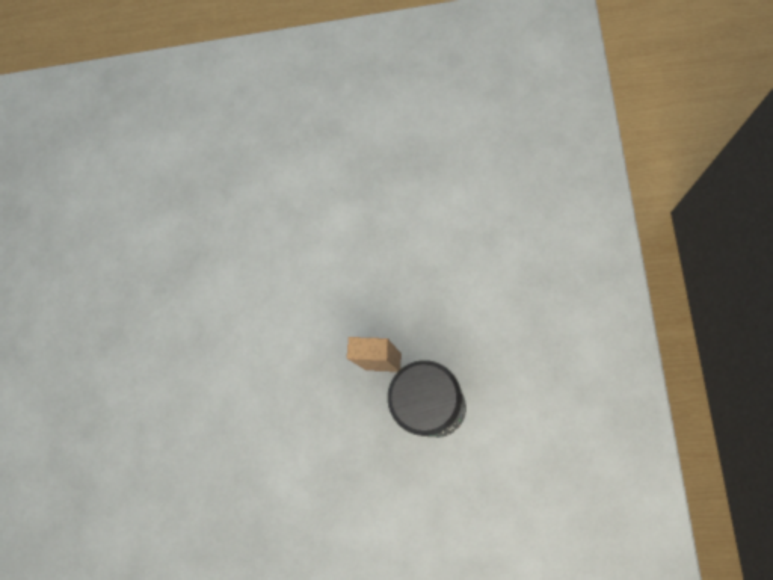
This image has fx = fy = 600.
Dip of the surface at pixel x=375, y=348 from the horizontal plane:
0 deg
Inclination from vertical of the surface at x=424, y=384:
90 deg
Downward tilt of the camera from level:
73 deg
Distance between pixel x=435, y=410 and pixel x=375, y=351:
0.08 meters
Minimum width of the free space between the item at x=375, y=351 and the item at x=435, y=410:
0.02 meters
